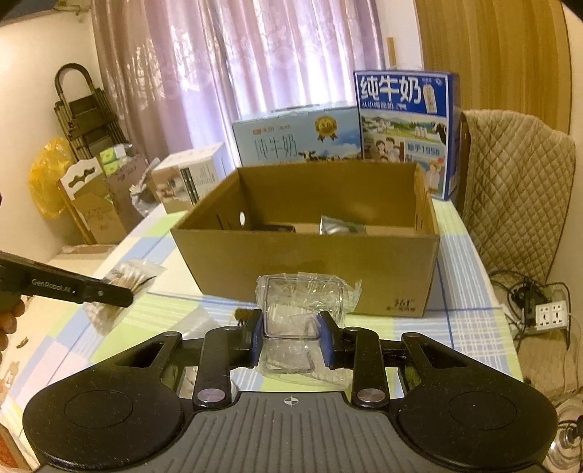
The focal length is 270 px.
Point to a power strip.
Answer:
(550, 313)

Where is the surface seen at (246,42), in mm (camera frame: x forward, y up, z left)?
(1148, 1139, 247)

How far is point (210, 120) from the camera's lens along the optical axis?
4.865 ft

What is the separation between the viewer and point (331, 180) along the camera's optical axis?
18.03 inches

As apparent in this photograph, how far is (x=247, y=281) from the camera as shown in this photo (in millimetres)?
361

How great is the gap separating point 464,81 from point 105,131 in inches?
84.45

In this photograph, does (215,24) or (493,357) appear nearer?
(493,357)

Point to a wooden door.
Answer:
(492, 54)

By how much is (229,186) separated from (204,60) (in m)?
1.312

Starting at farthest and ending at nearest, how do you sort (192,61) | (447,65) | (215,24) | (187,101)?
1. (187,101)
2. (192,61)
3. (215,24)
4. (447,65)

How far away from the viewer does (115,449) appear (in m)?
0.033

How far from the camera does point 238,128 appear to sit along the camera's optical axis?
0.544 metres

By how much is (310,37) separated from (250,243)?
1.359 meters

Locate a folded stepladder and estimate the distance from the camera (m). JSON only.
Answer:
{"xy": [85, 112], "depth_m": 1.323}

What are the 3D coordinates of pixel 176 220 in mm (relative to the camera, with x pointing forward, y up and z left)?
(659, 82, 298)

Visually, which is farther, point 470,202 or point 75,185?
point 75,185

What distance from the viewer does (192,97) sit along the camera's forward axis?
1398mm

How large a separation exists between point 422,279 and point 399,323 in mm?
74

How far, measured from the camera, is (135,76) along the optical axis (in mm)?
1329

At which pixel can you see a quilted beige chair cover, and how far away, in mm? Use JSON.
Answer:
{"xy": [517, 189], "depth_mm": 523}

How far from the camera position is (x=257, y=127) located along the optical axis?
540mm
